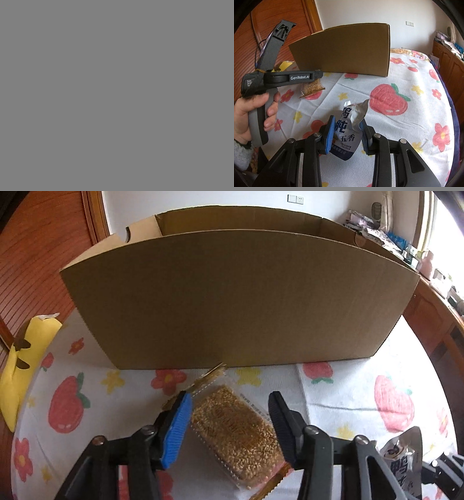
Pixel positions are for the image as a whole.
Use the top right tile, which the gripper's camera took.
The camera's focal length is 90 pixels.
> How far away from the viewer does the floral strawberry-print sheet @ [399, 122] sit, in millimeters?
114 millimeters
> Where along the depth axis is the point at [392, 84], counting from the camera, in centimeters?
17.2 centimeters
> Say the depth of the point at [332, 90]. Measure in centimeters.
19.1 centimeters
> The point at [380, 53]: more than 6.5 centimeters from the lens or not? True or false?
true
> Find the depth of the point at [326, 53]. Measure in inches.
7.8 inches
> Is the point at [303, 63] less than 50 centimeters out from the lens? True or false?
true
